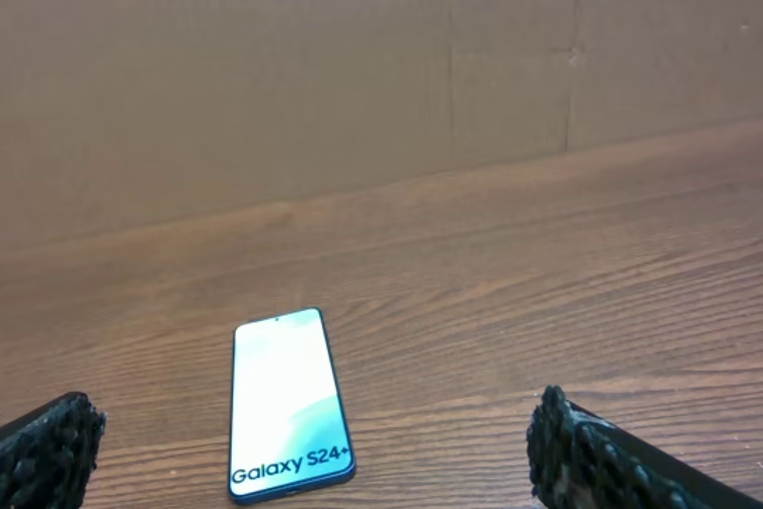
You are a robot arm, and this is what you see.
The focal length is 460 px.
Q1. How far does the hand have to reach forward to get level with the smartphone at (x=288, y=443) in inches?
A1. 5.2 inches.

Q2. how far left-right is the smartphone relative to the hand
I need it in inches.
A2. Left: 0.7 inches.

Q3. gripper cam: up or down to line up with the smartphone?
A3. Down.

